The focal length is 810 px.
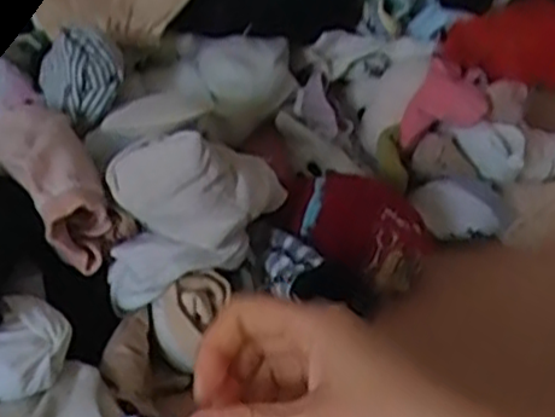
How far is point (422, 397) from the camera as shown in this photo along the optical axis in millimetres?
305

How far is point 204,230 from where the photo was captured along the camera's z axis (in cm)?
41.0

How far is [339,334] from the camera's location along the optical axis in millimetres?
325

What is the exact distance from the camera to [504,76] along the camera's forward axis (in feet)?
2.031

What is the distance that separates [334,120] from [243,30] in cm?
8.7

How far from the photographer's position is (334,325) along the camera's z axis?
328mm

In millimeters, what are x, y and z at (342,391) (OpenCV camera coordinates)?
(25, 71, 312)

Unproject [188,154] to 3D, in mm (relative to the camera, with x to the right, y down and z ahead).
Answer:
(-44, -27, 398)

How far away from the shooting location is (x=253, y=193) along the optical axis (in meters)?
0.428

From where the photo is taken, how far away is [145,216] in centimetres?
40.8

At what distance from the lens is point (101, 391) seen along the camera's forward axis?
39.0 cm

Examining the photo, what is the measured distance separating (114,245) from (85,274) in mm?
23

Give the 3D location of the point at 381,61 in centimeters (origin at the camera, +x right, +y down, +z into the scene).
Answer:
(7.7, -10.8, 59.0)

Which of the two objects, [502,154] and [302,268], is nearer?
[302,268]

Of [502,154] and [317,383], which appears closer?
[317,383]

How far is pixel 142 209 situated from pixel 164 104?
0.223ft

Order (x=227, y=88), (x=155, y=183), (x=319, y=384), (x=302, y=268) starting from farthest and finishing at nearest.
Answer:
(x=227, y=88) > (x=302, y=268) > (x=155, y=183) > (x=319, y=384)

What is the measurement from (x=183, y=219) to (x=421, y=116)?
0.741 ft

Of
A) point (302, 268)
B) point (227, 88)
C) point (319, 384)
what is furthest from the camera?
point (227, 88)

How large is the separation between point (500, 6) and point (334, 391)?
441 millimetres

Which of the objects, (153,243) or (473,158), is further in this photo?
(473,158)

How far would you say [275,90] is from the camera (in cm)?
53.6

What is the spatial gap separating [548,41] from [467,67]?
0.096 metres
